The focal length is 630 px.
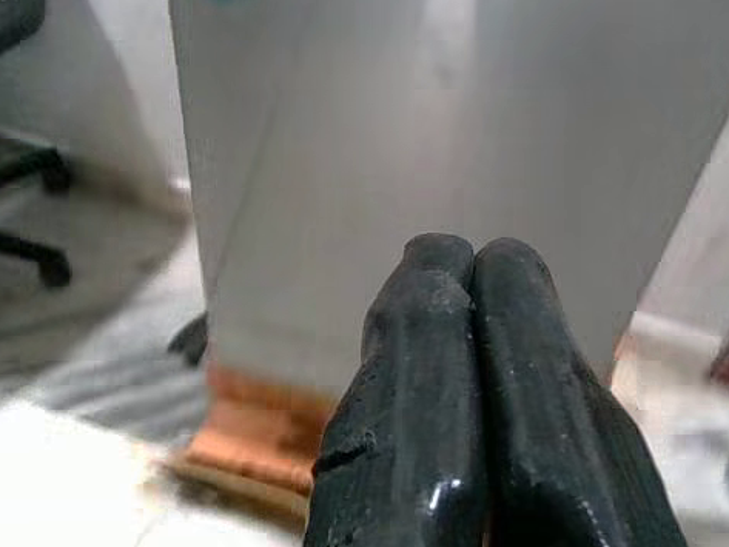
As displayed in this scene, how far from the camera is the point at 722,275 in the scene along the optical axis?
3.288 feet

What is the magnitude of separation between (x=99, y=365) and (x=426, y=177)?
2.473 ft

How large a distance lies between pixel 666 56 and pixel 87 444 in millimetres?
920

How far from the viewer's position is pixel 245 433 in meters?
0.914

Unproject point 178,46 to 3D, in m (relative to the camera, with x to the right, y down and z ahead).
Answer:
(-0.155, -0.190, 0.531)

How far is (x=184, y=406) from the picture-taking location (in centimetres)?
102.3

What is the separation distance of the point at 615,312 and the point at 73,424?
0.813m

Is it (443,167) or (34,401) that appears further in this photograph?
(34,401)

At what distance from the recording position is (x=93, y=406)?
1.016 metres

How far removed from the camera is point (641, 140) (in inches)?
19.11

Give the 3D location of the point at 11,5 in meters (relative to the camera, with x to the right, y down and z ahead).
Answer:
(-0.532, -0.407, 0.981)

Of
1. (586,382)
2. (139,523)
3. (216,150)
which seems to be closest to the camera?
(586,382)

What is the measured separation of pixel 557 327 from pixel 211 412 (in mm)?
920

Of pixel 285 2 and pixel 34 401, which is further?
pixel 34 401

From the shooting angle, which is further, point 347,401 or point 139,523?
point 139,523

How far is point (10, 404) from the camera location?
101.2 centimetres

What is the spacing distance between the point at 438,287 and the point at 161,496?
37.09 inches

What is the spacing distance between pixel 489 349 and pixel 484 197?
19.48 inches

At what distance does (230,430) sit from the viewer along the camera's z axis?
0.915 m

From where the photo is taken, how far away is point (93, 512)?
898 mm

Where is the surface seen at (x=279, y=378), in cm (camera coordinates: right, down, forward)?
(-10.3, 12.9, 78.9)

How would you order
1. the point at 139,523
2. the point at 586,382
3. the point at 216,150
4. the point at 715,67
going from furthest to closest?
the point at 139,523 → the point at 216,150 → the point at 715,67 → the point at 586,382

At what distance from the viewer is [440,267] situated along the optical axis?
0.286 ft
